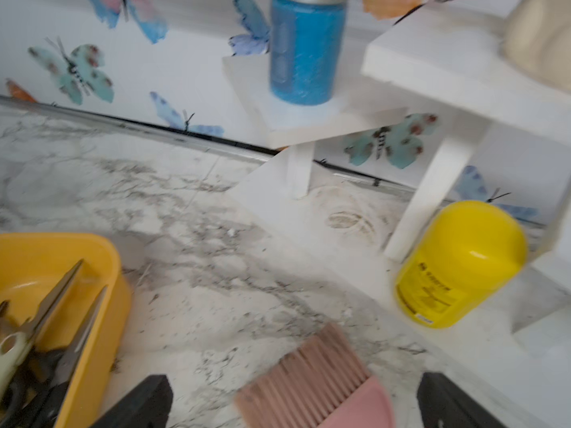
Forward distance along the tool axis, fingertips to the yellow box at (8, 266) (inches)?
Around 6.8in to go.

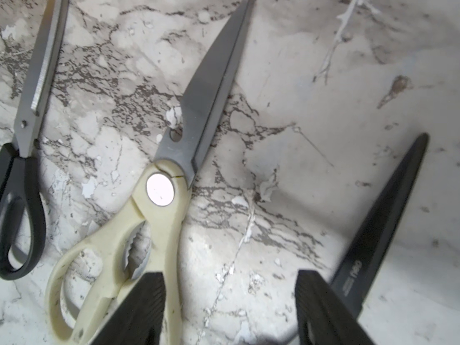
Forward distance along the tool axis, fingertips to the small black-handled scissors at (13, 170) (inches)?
Around 2.7in to go.

